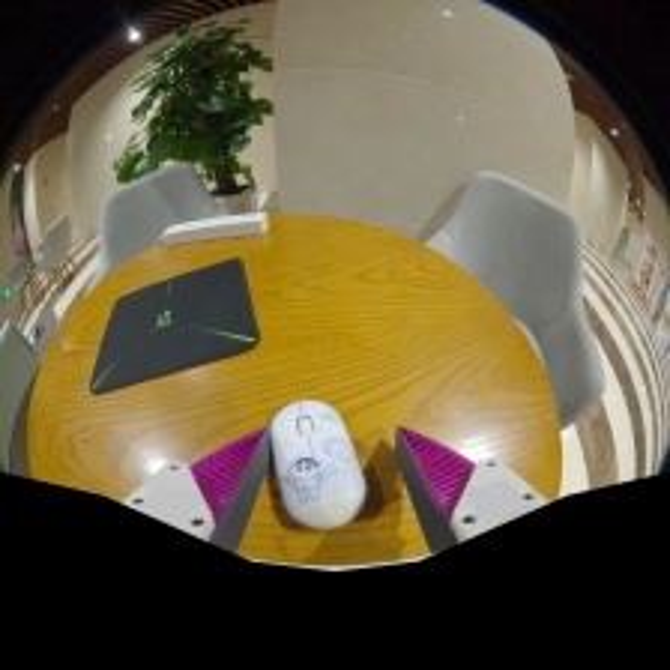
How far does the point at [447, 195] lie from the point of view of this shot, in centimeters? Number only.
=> 85.9
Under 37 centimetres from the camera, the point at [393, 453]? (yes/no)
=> Yes
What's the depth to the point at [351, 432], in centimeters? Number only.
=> 20.7
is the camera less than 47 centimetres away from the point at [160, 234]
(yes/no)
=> No
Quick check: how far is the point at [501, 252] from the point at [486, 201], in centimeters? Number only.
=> 18.9
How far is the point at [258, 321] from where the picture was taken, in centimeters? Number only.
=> 29.5
